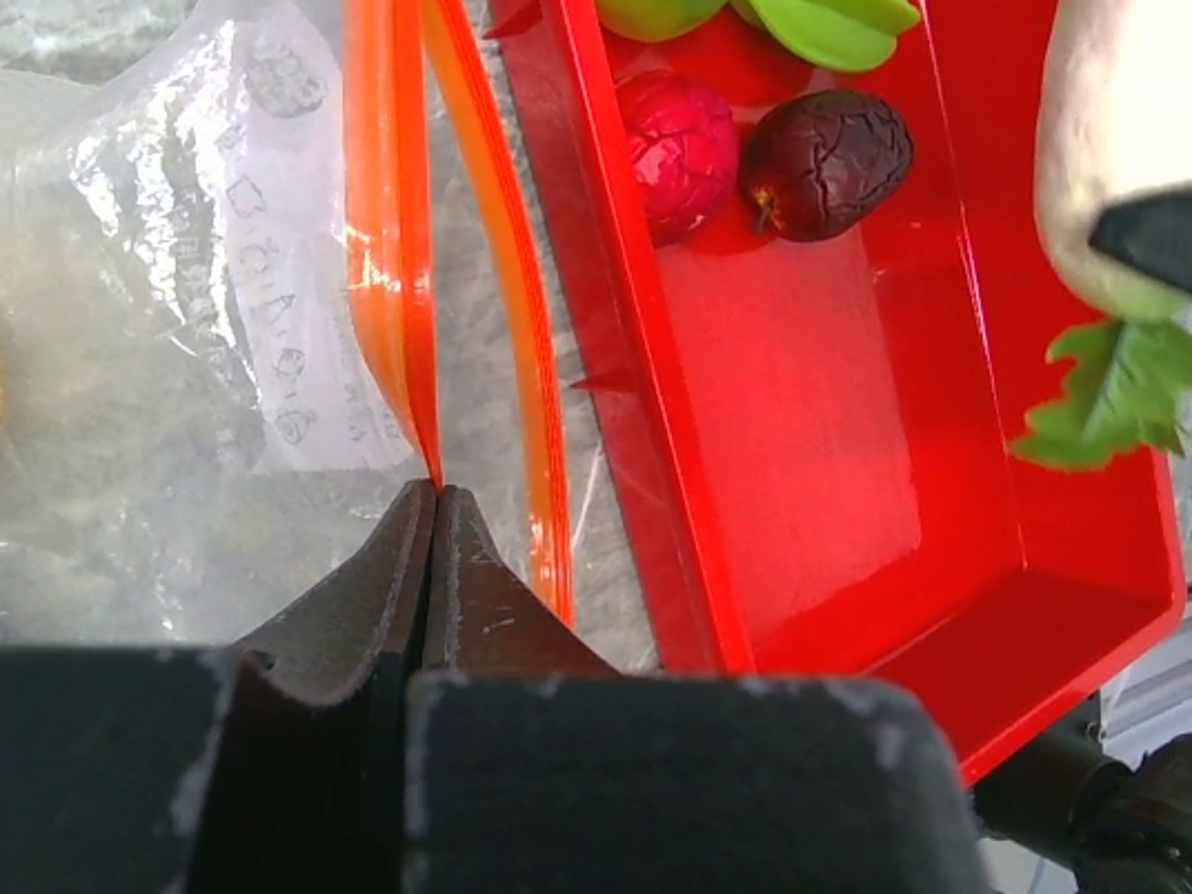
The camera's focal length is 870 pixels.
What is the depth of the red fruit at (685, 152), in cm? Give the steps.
Actual size ≈ 6.1 cm
Opposite edges: (664, 69), (703, 220)
Apparent size = sqrt((703 - 664)^2 + (220 - 69)^2) = 156 px
Depth = focal length * actual size / apparent size = 870 * 6.1 / 156 = 34.0 cm
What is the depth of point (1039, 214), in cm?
24.5
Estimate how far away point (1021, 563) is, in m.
0.504
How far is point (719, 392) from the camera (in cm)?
40.7
